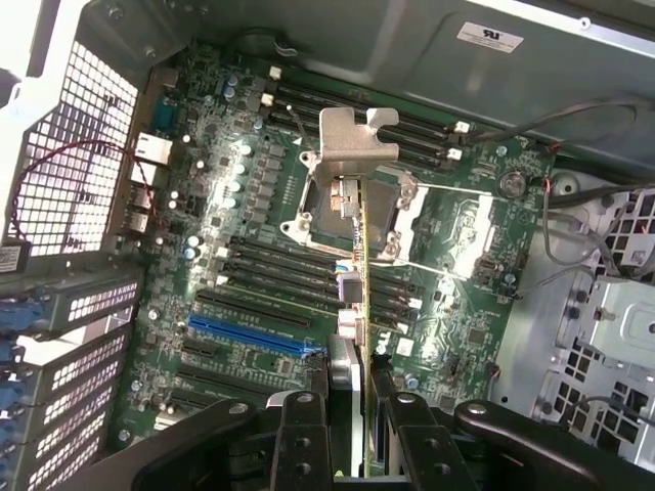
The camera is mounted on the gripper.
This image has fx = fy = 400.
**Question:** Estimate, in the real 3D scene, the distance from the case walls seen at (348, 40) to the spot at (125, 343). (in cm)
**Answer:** around 26.9 cm

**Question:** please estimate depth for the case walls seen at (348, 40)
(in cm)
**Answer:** around 25.1 cm

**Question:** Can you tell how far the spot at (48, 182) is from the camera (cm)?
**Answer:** around 20.4 cm

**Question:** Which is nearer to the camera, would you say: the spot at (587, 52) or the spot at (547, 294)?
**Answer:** the spot at (587, 52)

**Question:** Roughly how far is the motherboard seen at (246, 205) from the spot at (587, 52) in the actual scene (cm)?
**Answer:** around 22.9 cm

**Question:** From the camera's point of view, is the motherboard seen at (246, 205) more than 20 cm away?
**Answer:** yep

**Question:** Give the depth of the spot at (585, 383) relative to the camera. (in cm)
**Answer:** around 30.7 cm

